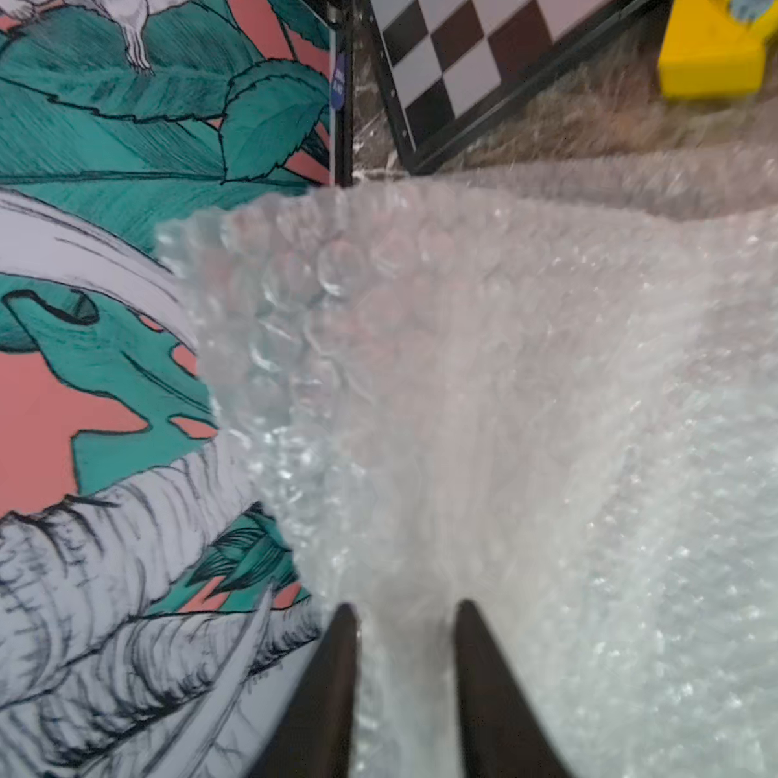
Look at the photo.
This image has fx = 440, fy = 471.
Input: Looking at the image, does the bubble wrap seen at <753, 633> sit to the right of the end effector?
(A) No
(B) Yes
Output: (B)
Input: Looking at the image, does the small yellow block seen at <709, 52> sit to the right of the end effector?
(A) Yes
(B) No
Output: (A)
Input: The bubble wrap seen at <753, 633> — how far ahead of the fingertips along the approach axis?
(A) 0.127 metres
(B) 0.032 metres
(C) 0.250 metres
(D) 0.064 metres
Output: (D)
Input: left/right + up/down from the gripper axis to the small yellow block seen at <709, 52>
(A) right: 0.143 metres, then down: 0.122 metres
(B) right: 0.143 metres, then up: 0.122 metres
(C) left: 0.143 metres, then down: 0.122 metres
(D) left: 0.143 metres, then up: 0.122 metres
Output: (B)
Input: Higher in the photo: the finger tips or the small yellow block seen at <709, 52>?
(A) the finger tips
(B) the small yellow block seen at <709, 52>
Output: (B)
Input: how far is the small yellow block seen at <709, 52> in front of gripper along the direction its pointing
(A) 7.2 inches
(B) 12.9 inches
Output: (A)
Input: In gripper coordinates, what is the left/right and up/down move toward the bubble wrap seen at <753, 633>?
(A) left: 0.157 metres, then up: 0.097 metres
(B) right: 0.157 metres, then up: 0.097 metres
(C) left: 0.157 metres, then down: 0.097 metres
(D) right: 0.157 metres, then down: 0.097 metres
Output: (D)
